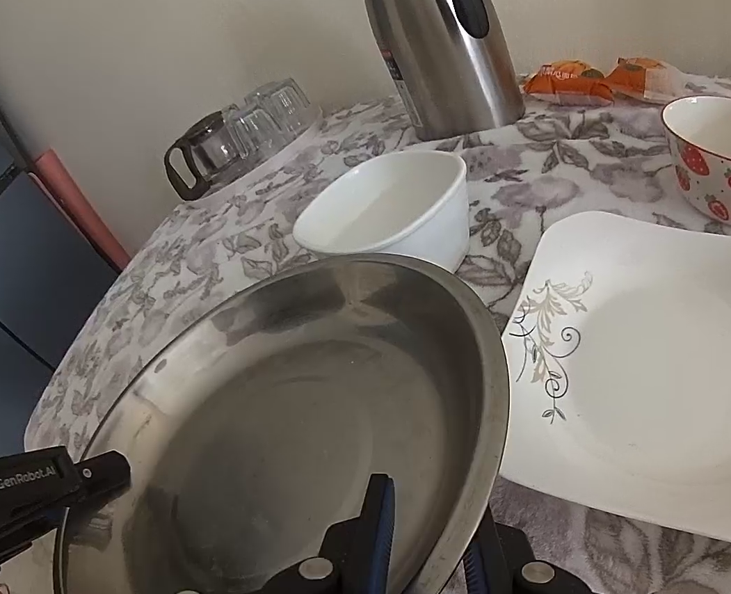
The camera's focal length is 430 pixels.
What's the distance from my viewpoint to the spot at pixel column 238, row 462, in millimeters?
The spot at pixel column 238, row 462 sits about 187mm away.
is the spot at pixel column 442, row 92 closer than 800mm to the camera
yes
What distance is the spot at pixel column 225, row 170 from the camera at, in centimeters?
That's 65.3cm.
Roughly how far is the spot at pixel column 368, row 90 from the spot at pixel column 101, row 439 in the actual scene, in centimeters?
About 64.0cm apart.
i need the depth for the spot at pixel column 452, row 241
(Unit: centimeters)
It's about 25.8cm away.
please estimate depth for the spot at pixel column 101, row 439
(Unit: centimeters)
The spot at pixel column 101, row 439 sits about 20.9cm away.
